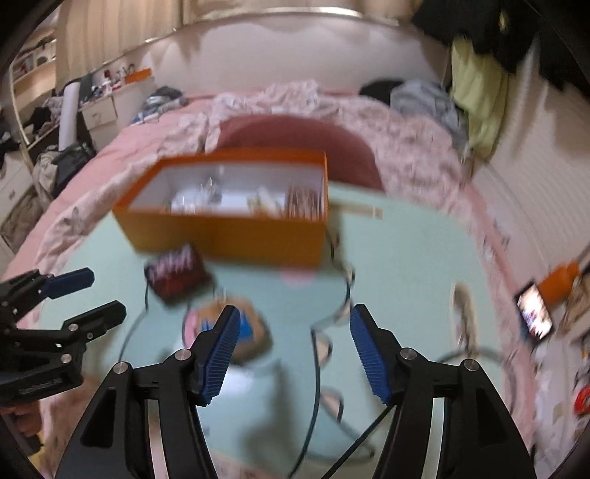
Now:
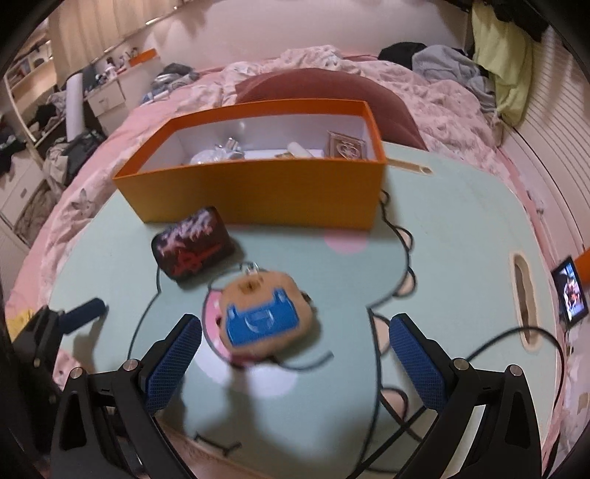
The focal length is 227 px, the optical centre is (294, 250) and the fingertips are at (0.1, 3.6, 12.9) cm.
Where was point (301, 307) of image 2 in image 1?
[257, 327]
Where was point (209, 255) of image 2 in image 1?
[189, 282]
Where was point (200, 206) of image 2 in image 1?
[183, 242]
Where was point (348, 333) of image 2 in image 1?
[293, 349]
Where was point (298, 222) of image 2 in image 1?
[260, 258]
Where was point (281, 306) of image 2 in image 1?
[242, 325]
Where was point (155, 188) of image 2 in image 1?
[147, 224]
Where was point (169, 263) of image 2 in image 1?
[158, 287]
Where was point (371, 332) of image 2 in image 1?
[312, 350]
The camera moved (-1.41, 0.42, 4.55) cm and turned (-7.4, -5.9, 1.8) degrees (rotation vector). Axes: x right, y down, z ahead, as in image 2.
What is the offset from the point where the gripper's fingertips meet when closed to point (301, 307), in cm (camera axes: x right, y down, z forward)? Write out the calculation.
Match in image 1: (257, 327)
Lens distortion: too large to triangulate
Depth by eye ≈ 12.3 cm
Right of the camera = (x - centre x) * depth / focal length = (301 - 294) * 12.3 / 227 = 0.4 cm
Down from the camera = (y - centre y) * depth / focal length = (307 - 250) * 12.3 / 227 = 3.1 cm
Offset = (right, down, depth) - fingertips = (0.4, 3.1, 12.3) - (0.1, 3.6, 12.9) = (0.3, -0.5, -0.6) cm
Between the fingers? yes
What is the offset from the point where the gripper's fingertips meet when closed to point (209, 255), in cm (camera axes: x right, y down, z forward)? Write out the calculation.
Match in image 1: (189, 282)
Lens distortion: small
Corrected for the turn = (189, 282) rotated by (7.4, 5.9, -1.8) degrees = (218, 255)
Parallax in x = 218 - 209 = 9 px, too small to triangulate
Depth by eye ≈ 15.9 cm
Right of the camera ≈ -6.3 cm
Down from the camera ≈ 0.4 cm
Offset = (right, down, depth) - fingertips = (-6.3, 0.4, 15.9) - (0.1, 3.6, 12.9) = (-6.4, -3.2, 3.0) cm
Between the fingers? no
